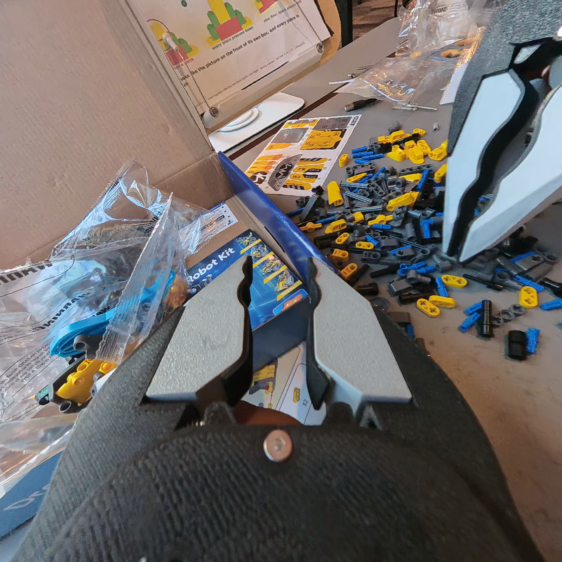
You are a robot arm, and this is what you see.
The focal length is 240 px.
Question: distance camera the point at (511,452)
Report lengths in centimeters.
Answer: Its depth is about 12.1 centimeters.

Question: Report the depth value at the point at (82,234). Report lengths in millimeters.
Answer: Somewhere near 236 millimeters.

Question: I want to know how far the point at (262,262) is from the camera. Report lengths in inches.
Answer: Close to 9.0 inches.

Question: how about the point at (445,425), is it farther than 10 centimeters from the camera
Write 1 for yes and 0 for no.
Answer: 0

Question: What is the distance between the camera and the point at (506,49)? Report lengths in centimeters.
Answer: It's about 12.6 centimeters away.

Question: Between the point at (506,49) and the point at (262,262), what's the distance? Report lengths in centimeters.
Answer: Best guess: 20.1 centimeters.

